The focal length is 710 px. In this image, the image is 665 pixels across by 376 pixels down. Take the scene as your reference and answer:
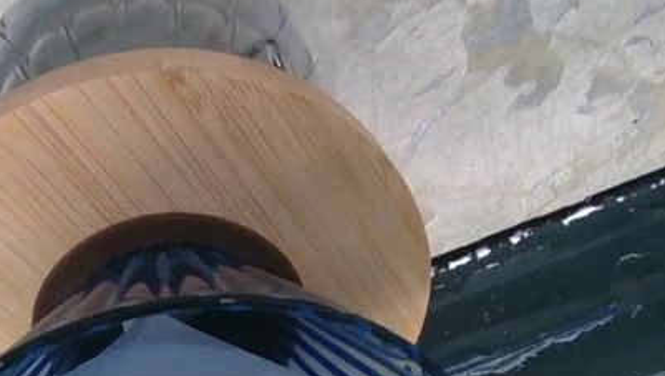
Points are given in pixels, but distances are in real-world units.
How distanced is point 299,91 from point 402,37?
4.98 inches

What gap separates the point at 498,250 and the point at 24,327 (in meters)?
0.215

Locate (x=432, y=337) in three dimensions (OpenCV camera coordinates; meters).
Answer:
(0.043, 0.067, 0.322)

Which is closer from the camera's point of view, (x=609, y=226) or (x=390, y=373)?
(x=390, y=373)

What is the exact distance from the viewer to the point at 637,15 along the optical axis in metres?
0.276

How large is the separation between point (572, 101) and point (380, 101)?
0.247 feet

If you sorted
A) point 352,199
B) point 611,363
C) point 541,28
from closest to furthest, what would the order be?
point 352,199
point 541,28
point 611,363

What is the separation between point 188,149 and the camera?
0.434 feet

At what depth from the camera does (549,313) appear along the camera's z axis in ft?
1.083

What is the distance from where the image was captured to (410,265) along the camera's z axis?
0.526 ft

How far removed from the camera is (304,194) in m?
0.144

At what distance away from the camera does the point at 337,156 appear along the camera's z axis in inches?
5.63

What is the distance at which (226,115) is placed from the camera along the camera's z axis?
0.432 feet

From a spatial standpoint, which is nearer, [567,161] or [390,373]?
[390,373]

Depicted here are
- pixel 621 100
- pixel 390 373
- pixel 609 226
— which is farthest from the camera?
pixel 609 226

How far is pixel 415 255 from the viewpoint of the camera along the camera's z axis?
0.160 meters

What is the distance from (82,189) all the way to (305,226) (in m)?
0.046

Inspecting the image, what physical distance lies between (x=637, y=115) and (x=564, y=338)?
105 mm

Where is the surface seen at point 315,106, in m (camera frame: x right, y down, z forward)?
(-0.004, -0.015, 0.137)

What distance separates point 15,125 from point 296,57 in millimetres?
131

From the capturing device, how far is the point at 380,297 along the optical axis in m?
0.162

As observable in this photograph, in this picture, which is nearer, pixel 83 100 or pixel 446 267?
pixel 83 100

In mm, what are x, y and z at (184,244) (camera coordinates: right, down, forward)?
(-29, 11, 136)
